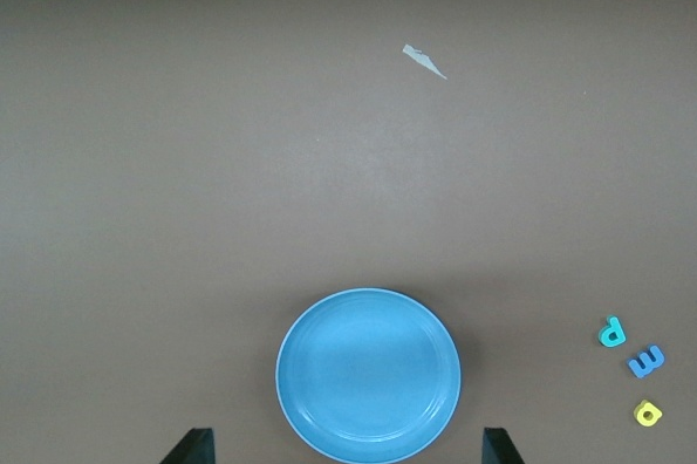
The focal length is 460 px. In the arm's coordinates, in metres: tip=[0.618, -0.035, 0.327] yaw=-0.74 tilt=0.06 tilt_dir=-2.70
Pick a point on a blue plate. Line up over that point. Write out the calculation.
Blue plate: at (368, 375)
Where the gripper would land: (376, 279)
Error right in the picture ~ -0.011 m
Error up in the picture ~ -0.105 m
Picture right, in the arm's axes = (cos(yaw), sin(yaw)) = (cos(-0.74), sin(-0.74)) = (0.738, -0.674)
Picture up, in the arm's axes = (-sin(yaw), cos(yaw)) = (0.674, 0.738)
Move = error right * picture right + error up * picture up = -0.011 * (0.738, -0.674) + (-0.105) * (0.674, 0.738) = (-0.079, -0.070) m
New position = tip + move = (0.618, -0.035) + (-0.079, -0.070) = (0.539, -0.105) m
Distance to move = sqrt((-0.079)**2 + (-0.070)**2) = 0.106 m
Lined up to begin with (within 0.02 m)? 0.106 >= 0.02, so no
